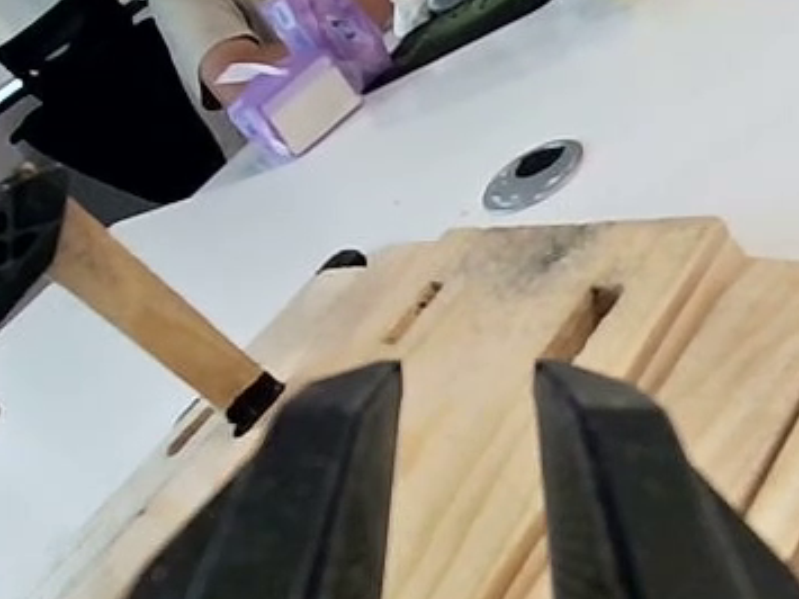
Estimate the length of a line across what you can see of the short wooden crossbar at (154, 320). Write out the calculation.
Physical size ≈ 2.4 cm
Endpoints: (135, 343), (177, 293)
Size in pixels = √((177 − 135)² + (343 − 293)²) = 65 px
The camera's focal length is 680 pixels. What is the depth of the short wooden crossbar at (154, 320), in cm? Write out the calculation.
Distance from the camera = focal length × physical size / size in pixels = 680 × 2.4 / 65 = 25.1 cm
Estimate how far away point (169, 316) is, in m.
0.252
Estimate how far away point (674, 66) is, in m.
0.367
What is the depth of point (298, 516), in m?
0.063
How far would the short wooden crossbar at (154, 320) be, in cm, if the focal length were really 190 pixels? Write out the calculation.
Distance from the camera = focal length × physical size / size in pixels = 190 × 2.4 / 65 = 7.0 cm
